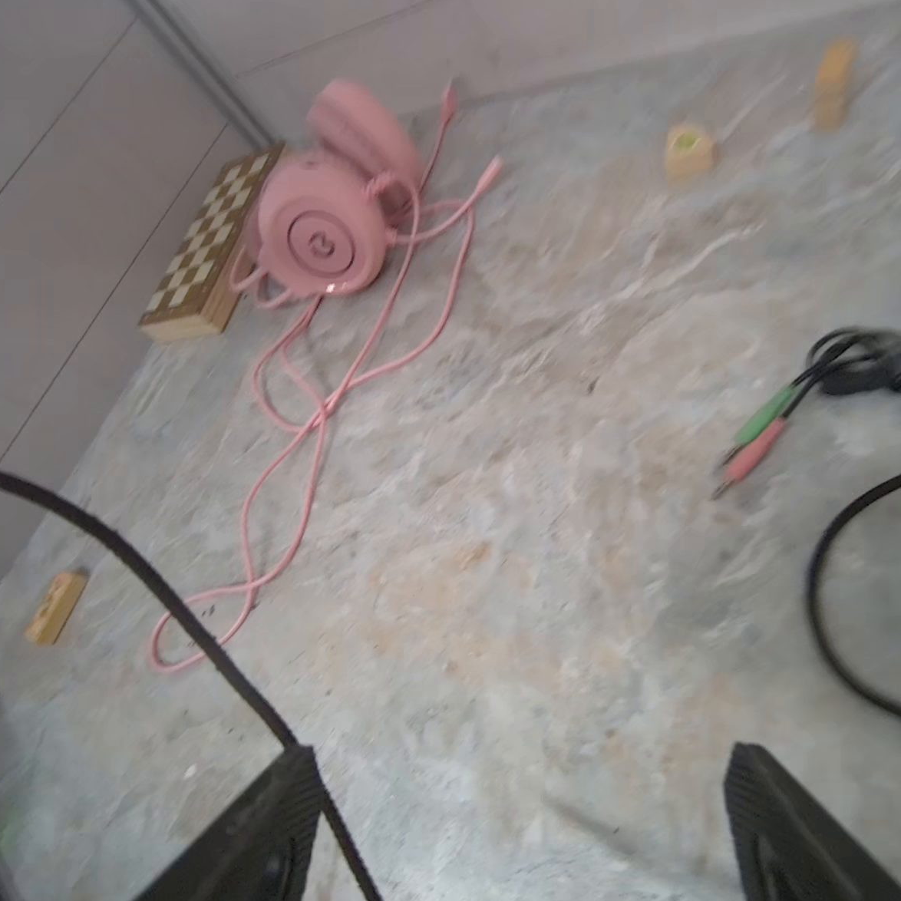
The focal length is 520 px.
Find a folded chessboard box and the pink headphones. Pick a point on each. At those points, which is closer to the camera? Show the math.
Folded chessboard box: pixel (208, 255), depth ≈ 57.8 cm
Pink headphones: pixel (327, 241), depth ≈ 42.3 cm
Depths: 42.3 < 57.8
Closer: pink headphones
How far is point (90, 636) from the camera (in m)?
0.45
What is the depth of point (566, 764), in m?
0.24
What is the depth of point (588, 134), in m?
0.42
